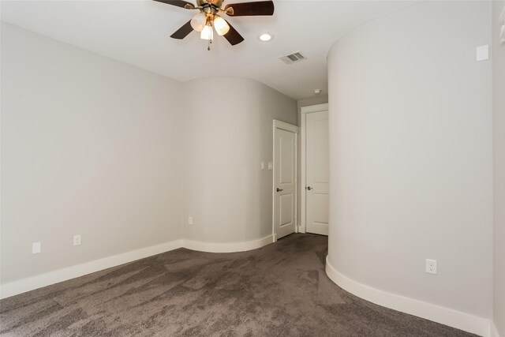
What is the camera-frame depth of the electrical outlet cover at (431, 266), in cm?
220.5
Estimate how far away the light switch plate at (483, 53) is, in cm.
201.0
